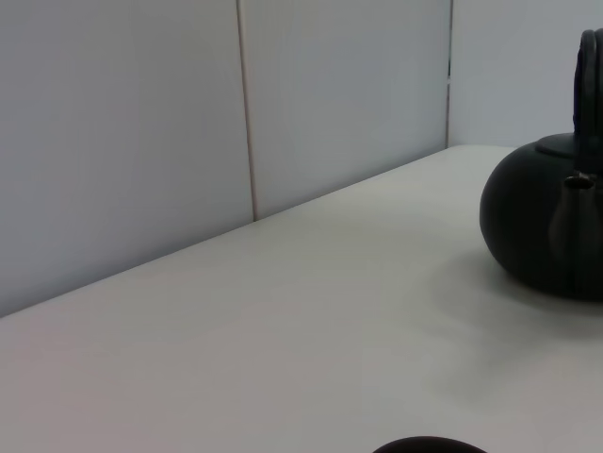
The depth gap between the point at (347, 79) and the farther point at (413, 111) is 12 centimetres.
The straight-line distance between the point at (186, 243) and the point at (413, 111) is 39 centimetres.
From the lens, the point at (475, 189) is about 60 centimetres away.
In this image, the depth of the grey panelled wall at (188, 142) is roughly 47 centimetres.
The estimated distance from the grey panelled wall at (188, 142) to the teapot at (537, 226) is 27 centimetres.
